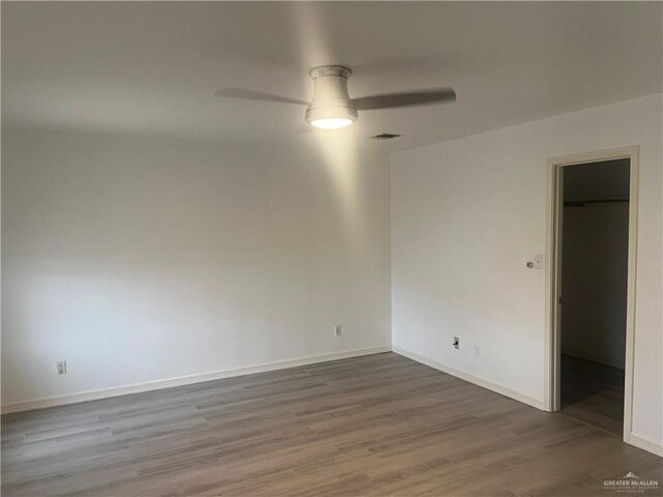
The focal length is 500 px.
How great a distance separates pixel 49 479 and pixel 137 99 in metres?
2.43

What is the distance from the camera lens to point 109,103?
326cm

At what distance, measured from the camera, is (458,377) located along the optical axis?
490cm

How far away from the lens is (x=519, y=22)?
2053mm

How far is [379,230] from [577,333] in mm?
2521

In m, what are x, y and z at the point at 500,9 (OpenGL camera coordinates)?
(0.66, 0.93, -1.93)

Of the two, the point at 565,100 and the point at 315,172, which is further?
the point at 315,172

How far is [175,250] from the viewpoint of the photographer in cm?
473

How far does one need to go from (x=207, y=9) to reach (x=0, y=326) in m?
3.52

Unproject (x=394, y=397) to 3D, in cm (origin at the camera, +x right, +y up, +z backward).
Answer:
(56, -132, -440)

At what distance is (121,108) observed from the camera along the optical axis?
3404 millimetres

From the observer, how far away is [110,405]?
4305mm

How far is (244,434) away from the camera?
12.0 ft

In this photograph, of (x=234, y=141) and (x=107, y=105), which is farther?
(x=234, y=141)

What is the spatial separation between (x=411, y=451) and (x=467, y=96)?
2381 millimetres

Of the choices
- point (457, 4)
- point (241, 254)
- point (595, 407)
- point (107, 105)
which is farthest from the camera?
point (241, 254)

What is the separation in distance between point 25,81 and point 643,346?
413cm

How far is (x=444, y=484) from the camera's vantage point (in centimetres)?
295

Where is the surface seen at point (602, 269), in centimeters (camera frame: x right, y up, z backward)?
(293, -23, -536)

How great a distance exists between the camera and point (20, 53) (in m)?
2.32

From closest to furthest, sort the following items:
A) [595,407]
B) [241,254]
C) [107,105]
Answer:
[107,105] < [595,407] < [241,254]

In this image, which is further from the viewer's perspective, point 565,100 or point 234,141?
point 234,141

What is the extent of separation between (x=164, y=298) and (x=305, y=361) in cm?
166
